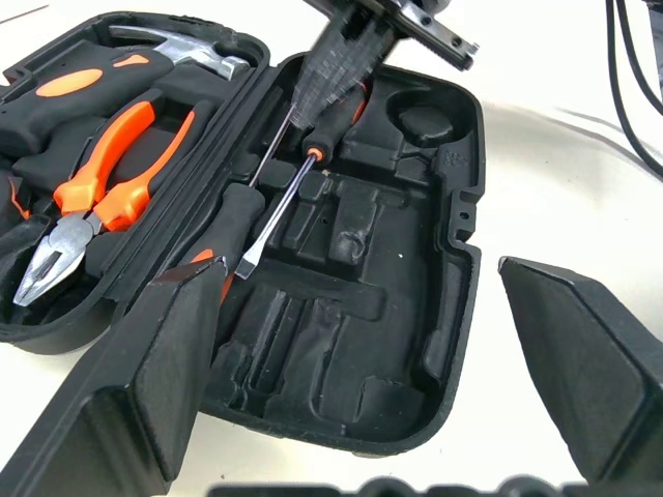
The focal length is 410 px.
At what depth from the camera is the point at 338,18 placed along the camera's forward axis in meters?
0.201

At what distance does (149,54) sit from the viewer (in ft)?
0.861

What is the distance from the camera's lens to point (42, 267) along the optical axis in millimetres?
176

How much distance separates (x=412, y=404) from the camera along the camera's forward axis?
0.523ft

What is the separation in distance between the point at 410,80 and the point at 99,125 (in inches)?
7.51

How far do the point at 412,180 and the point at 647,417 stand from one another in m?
0.187

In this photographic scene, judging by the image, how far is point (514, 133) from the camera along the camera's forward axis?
29.4 centimetres

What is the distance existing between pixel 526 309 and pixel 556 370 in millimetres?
16

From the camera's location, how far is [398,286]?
0.199 m

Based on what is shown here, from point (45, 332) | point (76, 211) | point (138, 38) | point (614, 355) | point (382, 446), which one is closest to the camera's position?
point (614, 355)

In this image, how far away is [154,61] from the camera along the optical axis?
256 mm

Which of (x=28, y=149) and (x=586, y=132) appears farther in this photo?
(x=586, y=132)

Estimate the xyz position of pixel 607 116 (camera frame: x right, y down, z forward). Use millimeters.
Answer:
(213, -104, 316)

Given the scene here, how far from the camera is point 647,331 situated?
64 mm

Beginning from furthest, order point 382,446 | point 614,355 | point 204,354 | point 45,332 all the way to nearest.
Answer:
point 45,332
point 382,446
point 204,354
point 614,355

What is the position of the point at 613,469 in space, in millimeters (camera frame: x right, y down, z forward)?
(44, 35, 64)

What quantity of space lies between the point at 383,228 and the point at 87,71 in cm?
19.3

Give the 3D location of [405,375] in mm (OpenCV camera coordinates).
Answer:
(30, 53, 171)

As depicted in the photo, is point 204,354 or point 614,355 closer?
point 614,355

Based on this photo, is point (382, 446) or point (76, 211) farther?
point (76, 211)

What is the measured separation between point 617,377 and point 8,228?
0.743 ft

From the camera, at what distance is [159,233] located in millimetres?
185

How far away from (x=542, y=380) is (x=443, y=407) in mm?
66
